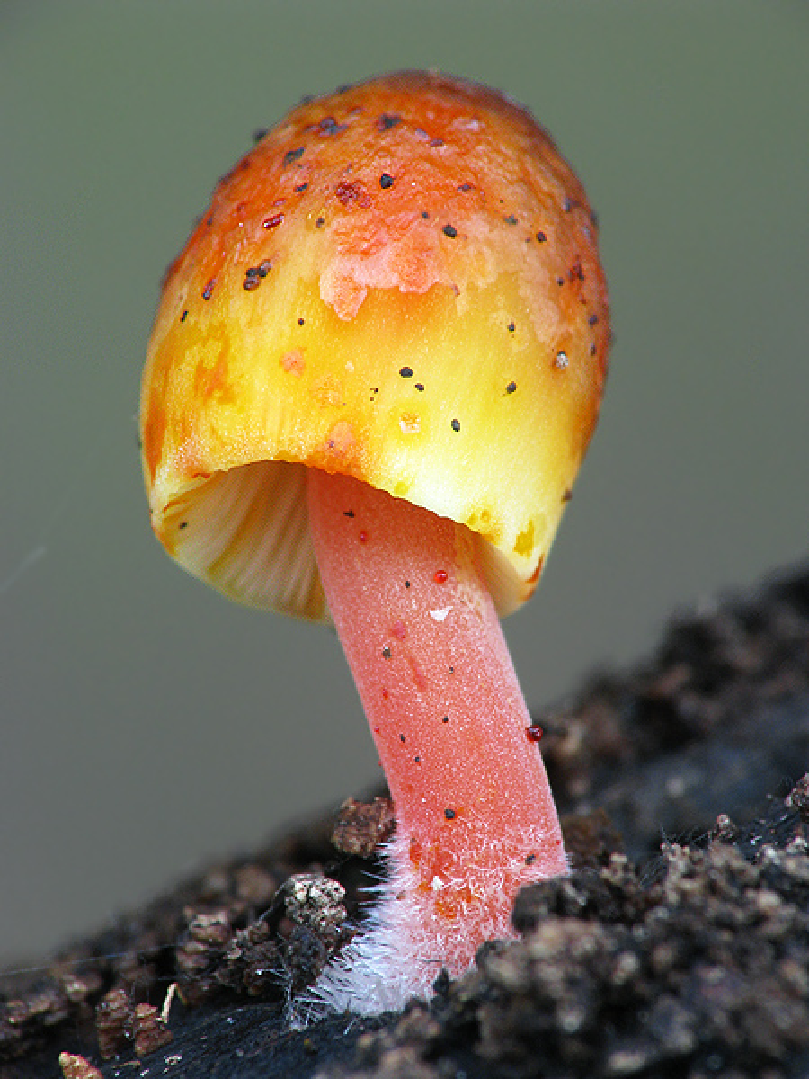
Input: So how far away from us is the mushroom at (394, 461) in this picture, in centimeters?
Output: It's roughly 4 cm from the lens.
